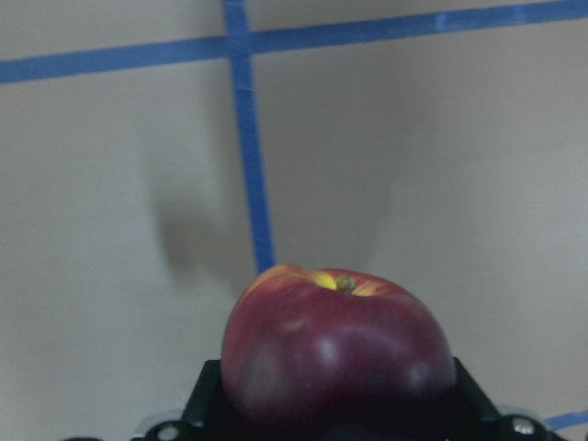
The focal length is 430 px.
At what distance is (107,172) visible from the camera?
0.693 feet

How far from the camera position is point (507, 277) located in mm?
257

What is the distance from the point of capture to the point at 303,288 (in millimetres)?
158

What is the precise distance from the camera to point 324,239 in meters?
0.23

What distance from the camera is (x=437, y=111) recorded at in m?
0.23

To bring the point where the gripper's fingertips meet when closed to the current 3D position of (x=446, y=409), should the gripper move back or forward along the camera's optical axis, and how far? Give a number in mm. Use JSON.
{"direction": "back", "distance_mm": 37}

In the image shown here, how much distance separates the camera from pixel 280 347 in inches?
5.51

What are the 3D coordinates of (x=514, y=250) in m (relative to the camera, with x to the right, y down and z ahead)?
(0.130, 0.017, 0.254)

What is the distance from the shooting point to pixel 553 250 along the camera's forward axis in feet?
0.85

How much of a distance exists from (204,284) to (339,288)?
0.08m

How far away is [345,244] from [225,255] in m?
0.07

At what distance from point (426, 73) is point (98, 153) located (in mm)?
173

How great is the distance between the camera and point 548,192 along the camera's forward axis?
0.819ft

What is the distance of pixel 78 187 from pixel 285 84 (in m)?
0.12

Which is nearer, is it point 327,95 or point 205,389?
point 205,389

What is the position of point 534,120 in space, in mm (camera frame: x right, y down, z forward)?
(134, -57, 239)

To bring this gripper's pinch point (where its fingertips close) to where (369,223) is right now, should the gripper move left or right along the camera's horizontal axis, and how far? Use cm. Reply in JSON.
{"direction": "right", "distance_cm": 2.8}

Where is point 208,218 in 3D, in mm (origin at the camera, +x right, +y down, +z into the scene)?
(-46, -2, 223)

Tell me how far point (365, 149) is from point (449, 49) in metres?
0.07

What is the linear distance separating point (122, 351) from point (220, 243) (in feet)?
0.26

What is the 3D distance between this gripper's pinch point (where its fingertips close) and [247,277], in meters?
0.09

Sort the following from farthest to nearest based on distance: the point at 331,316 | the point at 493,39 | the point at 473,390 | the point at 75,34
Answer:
the point at 493,39
the point at 75,34
the point at 331,316
the point at 473,390

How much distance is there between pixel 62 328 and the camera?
0.733ft

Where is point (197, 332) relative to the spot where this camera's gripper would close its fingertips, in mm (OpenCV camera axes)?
(-67, 3, 75)

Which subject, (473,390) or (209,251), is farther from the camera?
(209,251)

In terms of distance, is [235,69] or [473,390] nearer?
[473,390]

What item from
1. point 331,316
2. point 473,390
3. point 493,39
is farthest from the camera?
point 493,39
